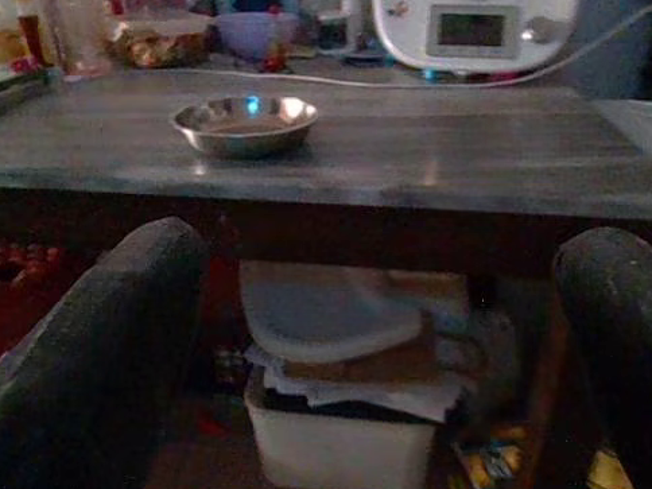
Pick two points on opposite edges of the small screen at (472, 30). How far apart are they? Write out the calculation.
Physical size ≈ 8.4 cm
Endpoints: (440, 29), (503, 31)
Apparent size = sqrt((503 - 440)^2 + (31 - 29)^2) = 63 px
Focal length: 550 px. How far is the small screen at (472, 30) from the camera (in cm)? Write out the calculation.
Distance from the camera = focal length * physical size / apparent size = 550 * 8.4 / 63 = 73.3 cm
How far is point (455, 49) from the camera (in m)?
0.736
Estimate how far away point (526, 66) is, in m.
0.708
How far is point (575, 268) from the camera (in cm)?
9.4
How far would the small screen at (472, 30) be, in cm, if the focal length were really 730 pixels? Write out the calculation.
Distance from the camera = focal length * physical size / apparent size = 730 * 8.4 / 63 = 97.3 cm
